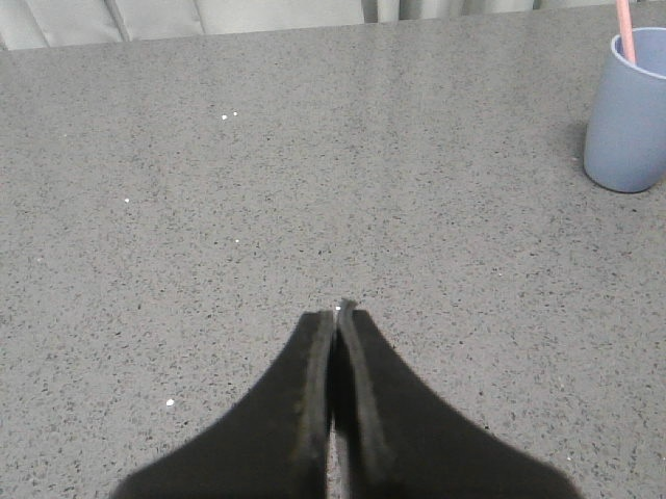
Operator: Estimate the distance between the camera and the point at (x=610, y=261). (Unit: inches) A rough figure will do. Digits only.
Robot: 14
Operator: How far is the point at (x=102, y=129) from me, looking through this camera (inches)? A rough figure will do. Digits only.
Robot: 19
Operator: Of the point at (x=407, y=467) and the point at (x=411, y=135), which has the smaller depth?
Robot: point at (x=407, y=467)
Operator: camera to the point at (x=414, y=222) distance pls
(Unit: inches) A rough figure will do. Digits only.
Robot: 15
